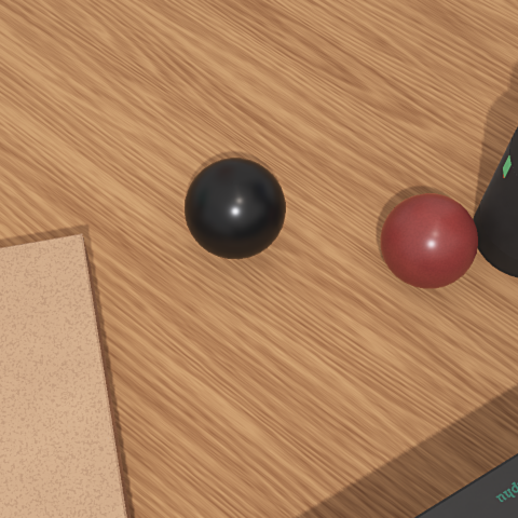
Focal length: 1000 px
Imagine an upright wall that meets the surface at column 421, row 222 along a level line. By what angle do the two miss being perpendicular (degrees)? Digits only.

21

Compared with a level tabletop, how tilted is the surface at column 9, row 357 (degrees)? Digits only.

0

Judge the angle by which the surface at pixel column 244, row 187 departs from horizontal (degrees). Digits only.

10

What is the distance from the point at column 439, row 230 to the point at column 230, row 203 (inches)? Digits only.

3

